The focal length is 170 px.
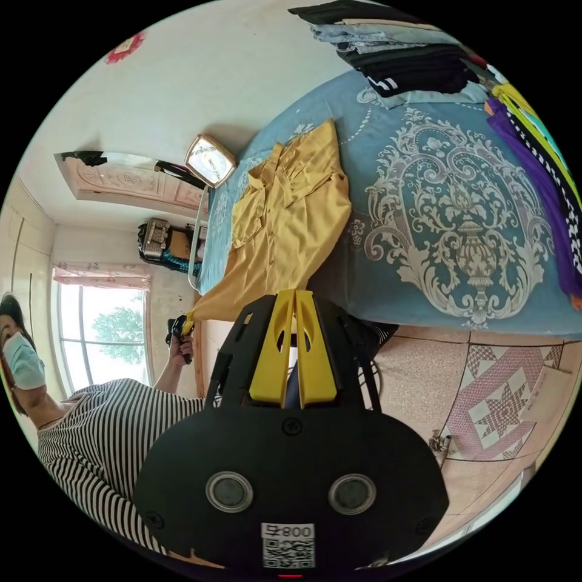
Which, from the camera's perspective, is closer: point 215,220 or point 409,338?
point 409,338

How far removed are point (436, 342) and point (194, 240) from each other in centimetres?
167.2

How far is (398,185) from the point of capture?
261mm

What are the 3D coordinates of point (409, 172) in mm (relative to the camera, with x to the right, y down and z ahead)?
(235, -252, 238)

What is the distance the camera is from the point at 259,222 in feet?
1.951

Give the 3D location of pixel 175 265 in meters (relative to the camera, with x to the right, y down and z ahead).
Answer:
(-1.954, -0.523, 2.387)

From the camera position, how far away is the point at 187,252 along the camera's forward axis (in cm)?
240.4

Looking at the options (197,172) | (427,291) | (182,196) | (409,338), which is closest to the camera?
(427,291)

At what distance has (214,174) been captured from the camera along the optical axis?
3.366 feet

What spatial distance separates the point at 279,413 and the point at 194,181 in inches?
71.63

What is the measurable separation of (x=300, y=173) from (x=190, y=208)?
7.521 ft

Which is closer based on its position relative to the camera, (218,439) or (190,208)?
(218,439)

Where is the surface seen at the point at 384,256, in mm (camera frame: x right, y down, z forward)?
(172, -77, 288)

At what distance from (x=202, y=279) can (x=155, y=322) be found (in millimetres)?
2622

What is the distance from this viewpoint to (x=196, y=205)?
1.903 meters

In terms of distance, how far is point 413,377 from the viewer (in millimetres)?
632

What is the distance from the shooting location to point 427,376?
22.86 inches

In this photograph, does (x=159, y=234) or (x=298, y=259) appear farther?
(x=159, y=234)

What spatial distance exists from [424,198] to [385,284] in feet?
0.602

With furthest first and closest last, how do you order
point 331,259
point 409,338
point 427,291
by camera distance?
point 409,338
point 331,259
point 427,291

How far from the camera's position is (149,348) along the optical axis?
8.491ft

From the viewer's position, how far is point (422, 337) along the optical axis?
631mm

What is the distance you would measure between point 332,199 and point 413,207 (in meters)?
0.196
